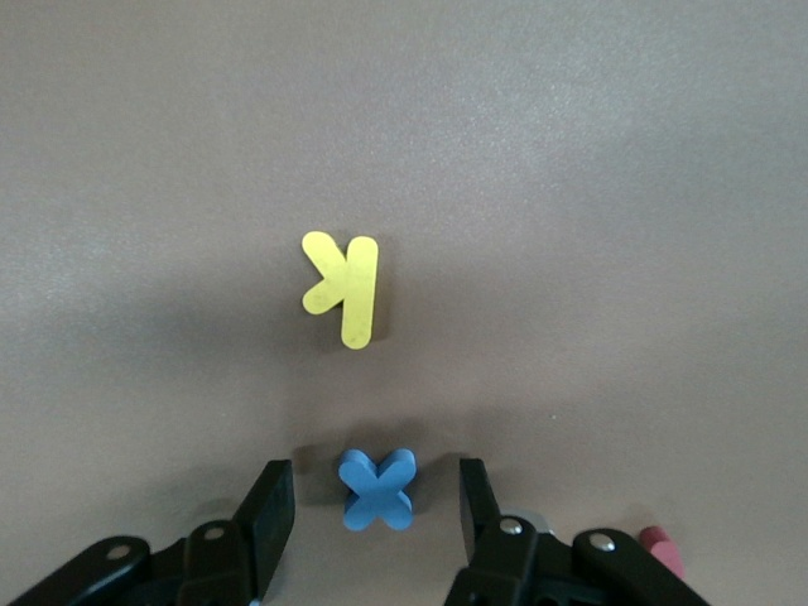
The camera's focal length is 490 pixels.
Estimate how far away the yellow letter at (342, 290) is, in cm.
14.0
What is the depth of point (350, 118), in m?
0.143
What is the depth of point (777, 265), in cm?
14.8
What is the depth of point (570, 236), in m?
0.148
